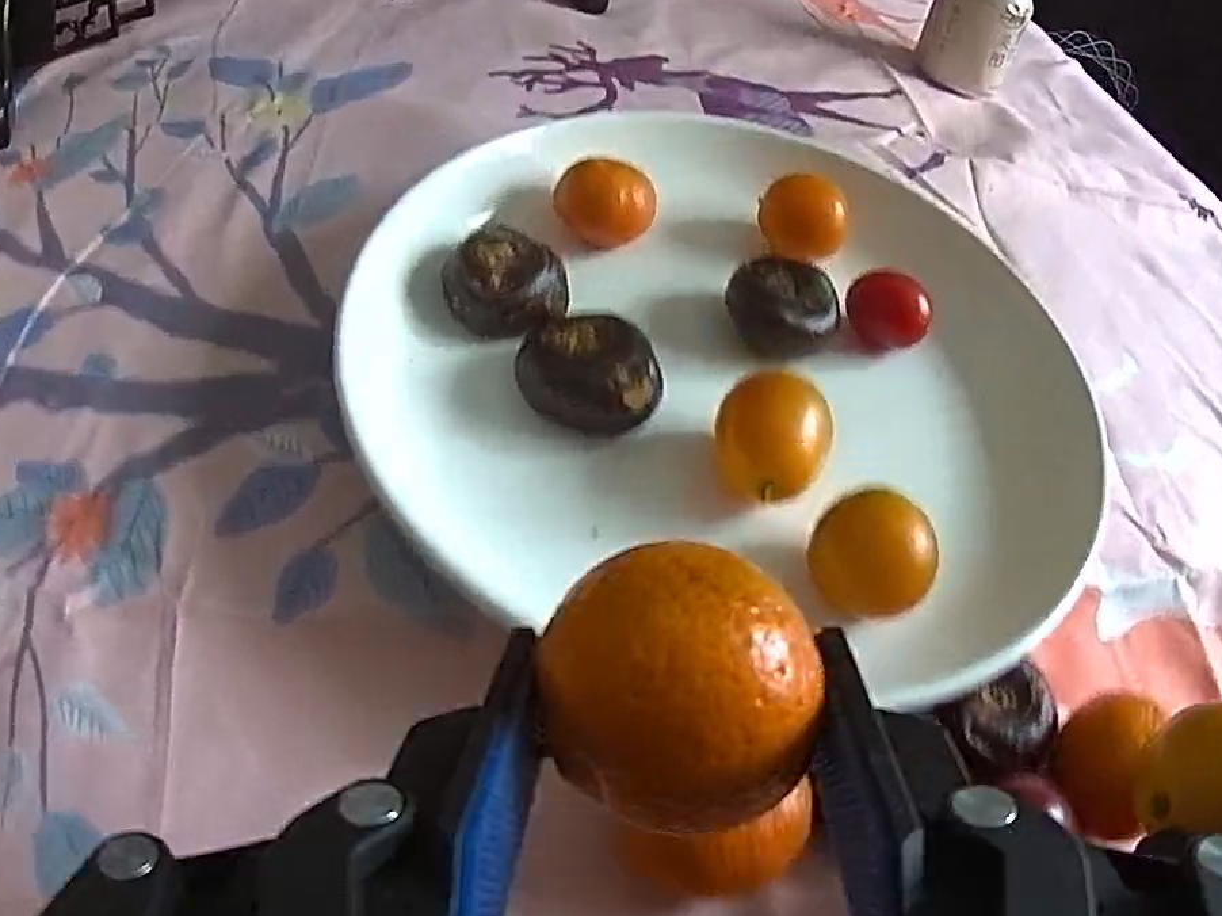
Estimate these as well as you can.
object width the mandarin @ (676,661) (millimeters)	37
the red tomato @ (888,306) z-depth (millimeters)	290
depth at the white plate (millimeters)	290
